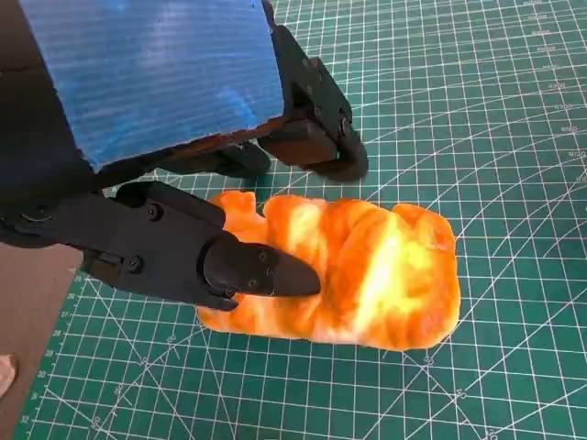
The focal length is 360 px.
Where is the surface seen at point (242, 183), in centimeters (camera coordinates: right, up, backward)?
(-2.7, 2.1, -19.8)

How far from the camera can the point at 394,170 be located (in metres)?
0.179

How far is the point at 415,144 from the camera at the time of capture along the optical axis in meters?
0.183

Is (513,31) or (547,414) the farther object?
(513,31)

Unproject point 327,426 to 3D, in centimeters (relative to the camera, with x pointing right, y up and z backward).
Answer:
(1.4, -7.9, -13.8)

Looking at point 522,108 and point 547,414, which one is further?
point 522,108

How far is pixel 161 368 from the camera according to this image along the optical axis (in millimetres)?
163

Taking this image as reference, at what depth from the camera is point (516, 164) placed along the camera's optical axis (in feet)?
0.543

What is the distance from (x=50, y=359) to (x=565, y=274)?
0.237 metres

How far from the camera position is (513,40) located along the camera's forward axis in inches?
7.74

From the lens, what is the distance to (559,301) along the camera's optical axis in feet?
0.453

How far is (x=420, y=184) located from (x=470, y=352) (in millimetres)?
77

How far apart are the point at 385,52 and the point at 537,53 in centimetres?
8.0

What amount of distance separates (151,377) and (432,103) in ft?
0.640

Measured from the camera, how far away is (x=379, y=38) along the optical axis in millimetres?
221

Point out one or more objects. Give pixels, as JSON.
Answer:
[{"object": "elongated golden bread", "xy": [353, 270]}]

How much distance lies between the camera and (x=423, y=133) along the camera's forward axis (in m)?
0.185
